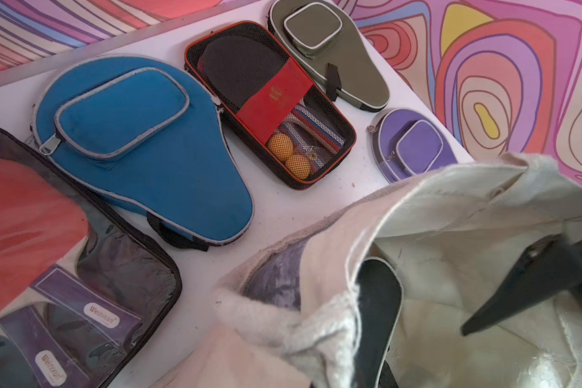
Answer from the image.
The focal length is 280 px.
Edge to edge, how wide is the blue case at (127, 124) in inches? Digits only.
7.8

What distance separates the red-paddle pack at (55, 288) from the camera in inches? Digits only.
11.2

